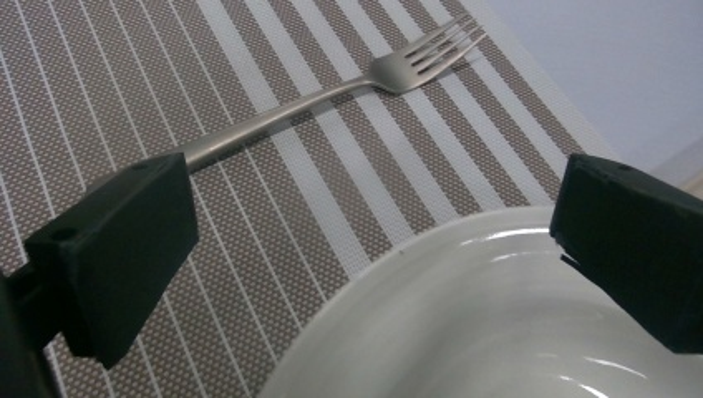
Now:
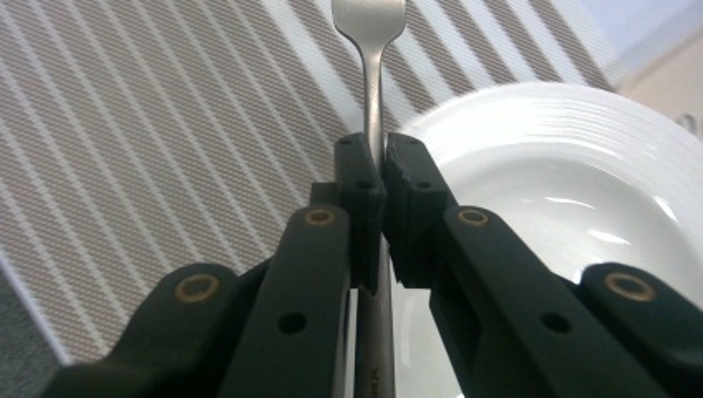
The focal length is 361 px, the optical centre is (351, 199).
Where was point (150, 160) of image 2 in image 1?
hidden
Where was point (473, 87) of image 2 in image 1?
[476, 203]
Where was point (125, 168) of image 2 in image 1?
hidden
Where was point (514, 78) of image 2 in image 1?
[524, 197]
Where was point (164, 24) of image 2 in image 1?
[140, 112]
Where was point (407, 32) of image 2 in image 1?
[403, 140]
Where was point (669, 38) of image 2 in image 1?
[691, 167]
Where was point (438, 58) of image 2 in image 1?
[437, 170]
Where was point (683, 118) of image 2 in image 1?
out of view
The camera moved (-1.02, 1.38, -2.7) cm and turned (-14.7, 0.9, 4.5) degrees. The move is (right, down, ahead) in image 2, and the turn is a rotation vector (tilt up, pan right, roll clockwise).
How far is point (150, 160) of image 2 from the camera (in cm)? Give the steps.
Same point in image 1: hidden, so can't triangulate
Depth by eye ≈ 15.5 cm
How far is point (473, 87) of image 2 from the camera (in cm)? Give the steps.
Same point in image 1: (476, 203)
Lens distortion: small
With the camera's turn undone = (476, 203) rotated by (14.7, -0.9, -4.5) degrees = (470, 99)
Shift in y = 99 - 87 = 12 px
Pixels from centre = 99 - 199 = -100 px
Depth = (focal length · move down - pixels from centre · move ahead) / shift = (361 · 1.38 - (-100) · (-2.7)) / 12 = (498.18 - 270) / 12 = 228.18 / 12 = 19.0 cm
